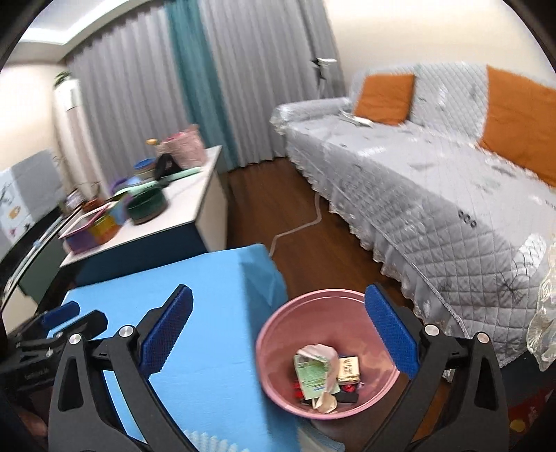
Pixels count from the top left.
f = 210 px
Going straight from the grey quilted sofa near (x=451, y=195) to the pink bin near (x=278, y=330) covers 18 inches.
Looking through the camera, the surface at (x=259, y=111) is about 78 inches away.
Out of the grey quilted sofa near (x=451, y=195) and the surface at (x=310, y=198), the one further from the camera is the surface at (x=310, y=198).
The depth of the pink bin near (x=278, y=330) is 15 inches.
The distance from the camera to the trash near (x=321, y=375) comes out to 16 inches.
Seen from the camera, of the surface at (x=398, y=159) and the surface at (x=453, y=242) the further one is the surface at (x=398, y=159).
The depth gap between the surface at (x=313, y=170) and the farther surface at (x=240, y=48) is 16 inches.
The estimated depth of the surface at (x=365, y=148) from the camera is 27 inches.
